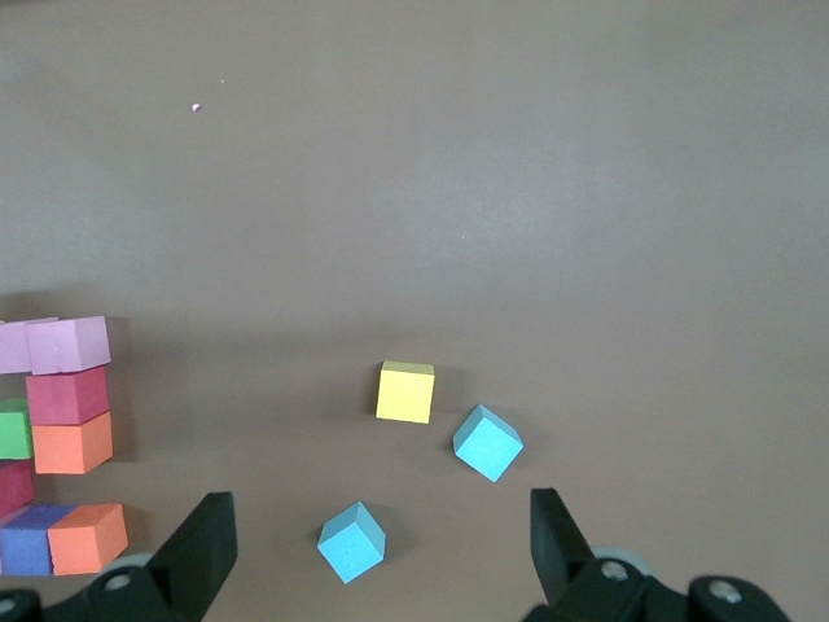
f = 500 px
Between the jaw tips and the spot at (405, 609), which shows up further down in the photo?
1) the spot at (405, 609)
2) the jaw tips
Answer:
1
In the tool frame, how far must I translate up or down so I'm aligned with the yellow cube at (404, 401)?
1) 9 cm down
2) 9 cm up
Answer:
1
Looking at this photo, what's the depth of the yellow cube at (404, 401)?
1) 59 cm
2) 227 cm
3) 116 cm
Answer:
1
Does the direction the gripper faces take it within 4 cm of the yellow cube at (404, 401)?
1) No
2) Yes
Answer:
1
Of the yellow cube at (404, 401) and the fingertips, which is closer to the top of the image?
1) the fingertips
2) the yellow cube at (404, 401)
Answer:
2
